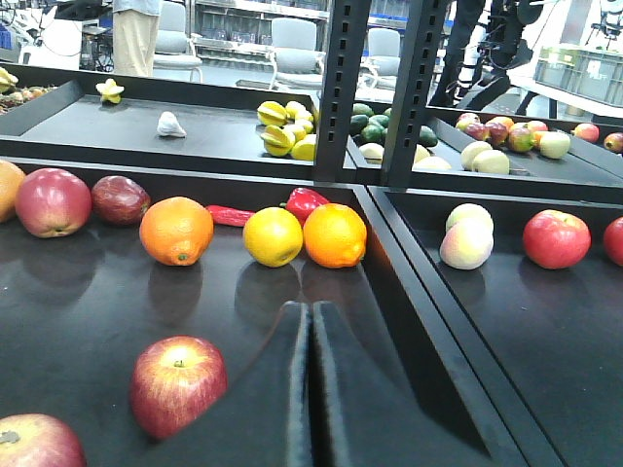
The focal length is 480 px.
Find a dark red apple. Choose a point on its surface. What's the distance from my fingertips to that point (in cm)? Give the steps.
Where the fingertips would meet: pixel (310, 338), depth ≈ 12.0 cm
Dark red apple: pixel (122, 201), depth ≈ 71.6 cm
Ahead = object depth − fingertip depth = 71.6 − 12.0 = 59.6 cm
Right of the fingertips ≈ -27.9 cm
Down from the fingertips ≈ -5.5 cm
Distance = √(ahead² + right² + down²) = √(59.6² + (-27.9)² + (-5.5)²) = 66.0 cm
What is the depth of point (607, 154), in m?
1.418
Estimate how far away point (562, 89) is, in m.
2.620
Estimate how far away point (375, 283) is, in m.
0.656
